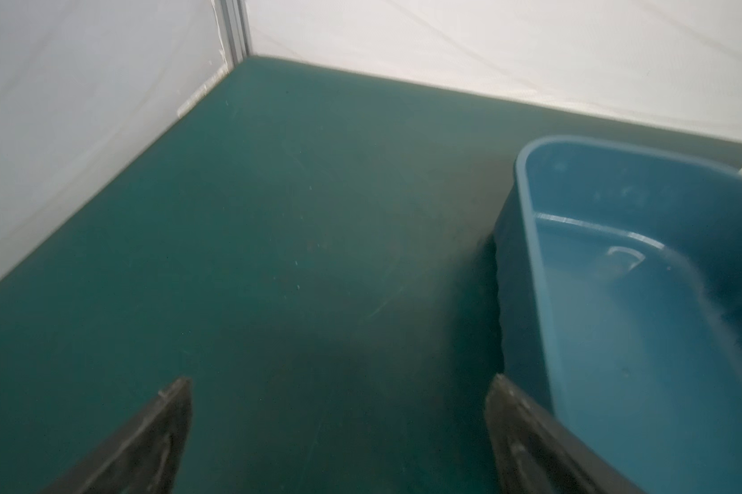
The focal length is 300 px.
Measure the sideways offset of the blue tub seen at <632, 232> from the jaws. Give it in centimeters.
23.0 centimeters to the right.
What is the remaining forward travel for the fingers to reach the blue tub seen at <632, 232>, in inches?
5.4 inches from the fingertips.
